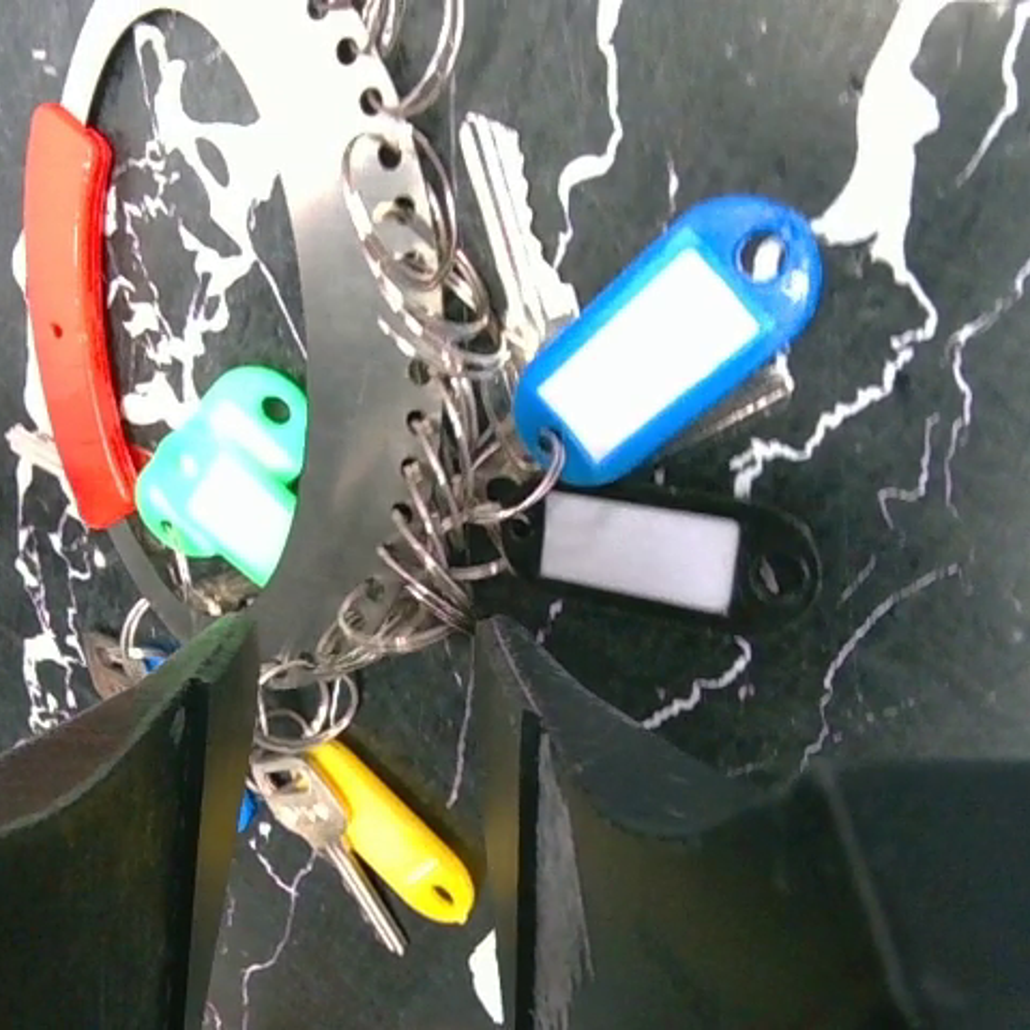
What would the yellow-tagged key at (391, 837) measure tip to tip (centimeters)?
4.6
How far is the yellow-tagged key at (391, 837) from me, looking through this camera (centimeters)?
18.9
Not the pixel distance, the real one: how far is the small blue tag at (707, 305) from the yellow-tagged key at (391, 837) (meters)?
0.121
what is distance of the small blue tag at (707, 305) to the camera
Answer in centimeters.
12.4
